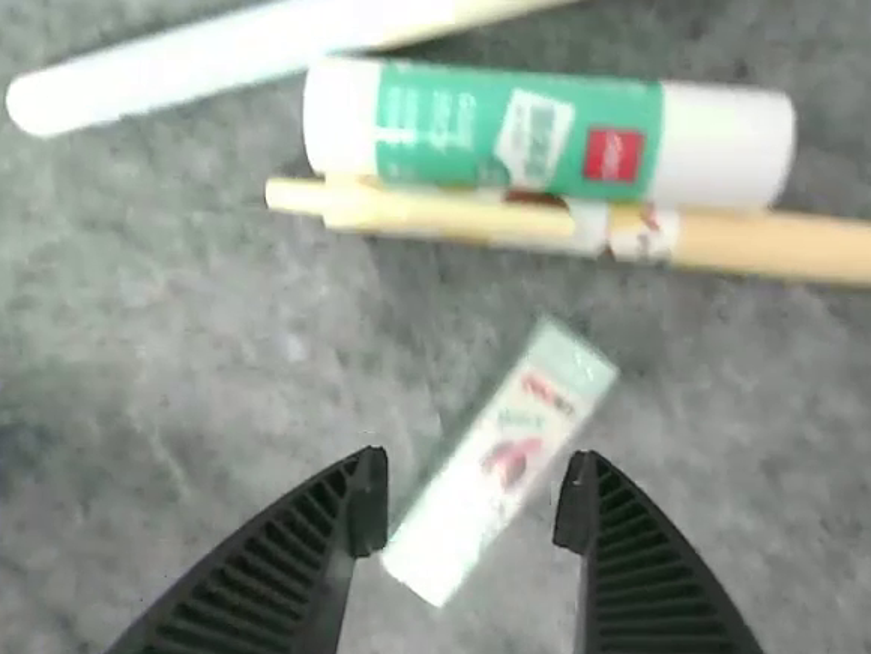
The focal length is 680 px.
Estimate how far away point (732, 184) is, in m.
0.122
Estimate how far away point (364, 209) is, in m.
0.132
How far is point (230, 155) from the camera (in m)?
0.136
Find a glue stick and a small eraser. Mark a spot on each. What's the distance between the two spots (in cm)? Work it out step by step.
Glue stick: pixel (551, 136), depth: about 12.1 cm
Small eraser: pixel (551, 391), depth: about 13.6 cm
Gap across the image: about 4.6 cm
Depth gap = 13.6 - 12.1 = 1.5 cm
Total distance = sqrt(gap across the image^2 + depth gap^2) = sqrt(4.6^2 + 1.5^2) = 4.8 cm
